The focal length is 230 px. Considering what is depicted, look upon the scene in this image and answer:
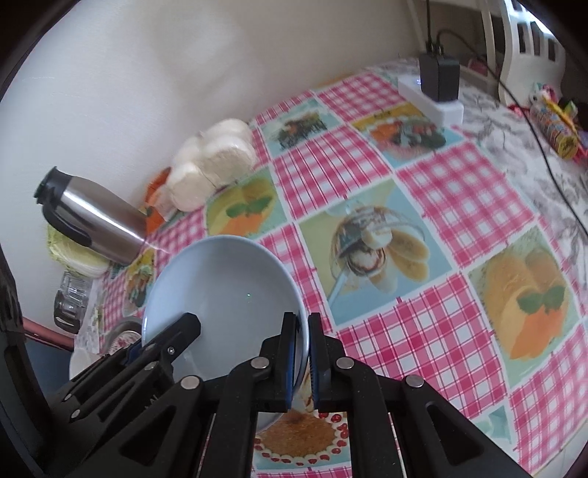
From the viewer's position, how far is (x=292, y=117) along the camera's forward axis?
1.105ft

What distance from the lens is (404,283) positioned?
0.175 metres

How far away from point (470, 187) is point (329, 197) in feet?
0.515

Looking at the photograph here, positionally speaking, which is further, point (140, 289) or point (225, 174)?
point (140, 289)

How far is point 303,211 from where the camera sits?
0.796ft

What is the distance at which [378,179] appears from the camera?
8.68 inches

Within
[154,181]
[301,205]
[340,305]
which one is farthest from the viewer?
[154,181]

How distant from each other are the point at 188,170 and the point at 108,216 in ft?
0.710

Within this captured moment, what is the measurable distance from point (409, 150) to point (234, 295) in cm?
24.0

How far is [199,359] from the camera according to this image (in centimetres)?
14.3

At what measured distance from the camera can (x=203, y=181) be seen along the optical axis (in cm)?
28.9

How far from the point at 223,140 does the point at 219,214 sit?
0.104 meters

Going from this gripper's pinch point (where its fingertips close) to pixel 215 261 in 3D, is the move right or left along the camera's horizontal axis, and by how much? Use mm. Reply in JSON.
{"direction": "left", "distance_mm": 56}

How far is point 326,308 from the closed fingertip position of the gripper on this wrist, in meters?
0.070

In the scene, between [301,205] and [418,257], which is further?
[301,205]

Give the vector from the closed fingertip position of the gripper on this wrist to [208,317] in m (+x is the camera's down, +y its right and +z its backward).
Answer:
(0.006, -0.067, -0.024)

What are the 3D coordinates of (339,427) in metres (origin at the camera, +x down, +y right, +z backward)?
(0.140, 0.034, -0.148)

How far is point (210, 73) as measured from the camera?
30.7cm

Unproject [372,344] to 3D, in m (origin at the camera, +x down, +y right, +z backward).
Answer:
(0.069, 0.060, -0.167)

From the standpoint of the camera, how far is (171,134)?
38.3 cm

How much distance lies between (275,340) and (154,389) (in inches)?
2.43

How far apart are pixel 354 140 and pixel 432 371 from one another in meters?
0.269

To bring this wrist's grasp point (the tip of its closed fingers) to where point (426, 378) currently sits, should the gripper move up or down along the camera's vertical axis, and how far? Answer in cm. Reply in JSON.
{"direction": "down", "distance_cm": 5.6}

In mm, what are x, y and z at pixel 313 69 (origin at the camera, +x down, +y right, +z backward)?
(-404, 32, -354)

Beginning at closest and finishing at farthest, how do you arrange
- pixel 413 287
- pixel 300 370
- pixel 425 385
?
pixel 425 385 → pixel 300 370 → pixel 413 287

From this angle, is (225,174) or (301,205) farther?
(225,174)

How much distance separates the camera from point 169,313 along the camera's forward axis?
0.139 m
